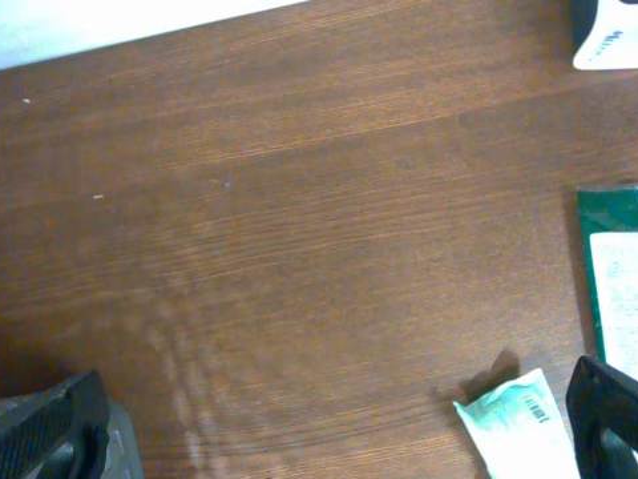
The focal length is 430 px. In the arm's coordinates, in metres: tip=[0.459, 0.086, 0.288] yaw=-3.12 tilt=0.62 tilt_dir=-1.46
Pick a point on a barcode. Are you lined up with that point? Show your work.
Barcode: pixel (533, 406)
Where the gripper would land if it went straight down: (345, 330)
Error right in the image ≈ 0.151 m
Error up in the image ≈ -0.057 m
Image right, in the arm's axes = (cos(yaw), sin(yaw)) = (cos(-3.12), sin(-3.12)) = (-1.000, -0.022)
Image up, in the arm's axes = (-sin(yaw), cos(yaw)) = (0.022, -1.000)
Move = error right * image right + error up * image up = 0.151 * (-1.000, -0.022) + (-0.057) * (0.022, -1.000) = (-0.152, 0.054) m
Goal = tip + move = (0.459, 0.086) + (-0.152, 0.054) = (0.307, 0.140) m
Length of the move = sqrt((-0.152)^2 + 0.054^2) = 0.161 m
Lined up (within 0.02 m)? 0.161 >= 0.02, so no
